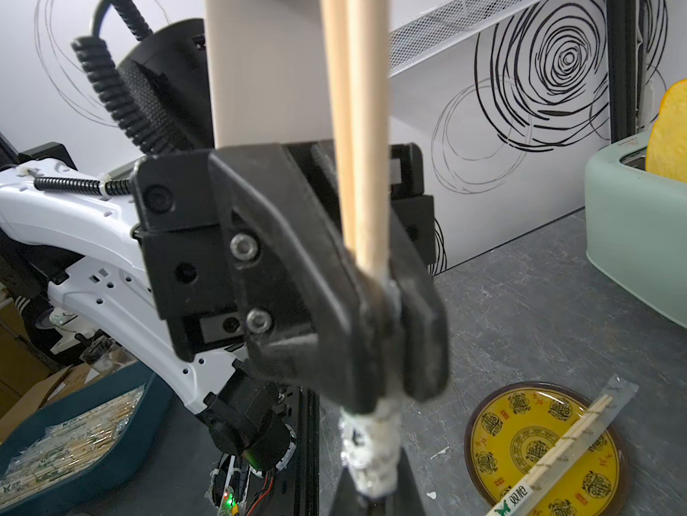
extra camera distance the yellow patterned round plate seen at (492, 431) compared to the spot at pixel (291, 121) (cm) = 24.8
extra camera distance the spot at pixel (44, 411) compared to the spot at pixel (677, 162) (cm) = 43.6
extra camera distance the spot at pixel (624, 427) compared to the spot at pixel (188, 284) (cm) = 19.9
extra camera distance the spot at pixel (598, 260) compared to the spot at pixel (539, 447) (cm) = 12.7
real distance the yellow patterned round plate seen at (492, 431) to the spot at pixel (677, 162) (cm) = 33.9
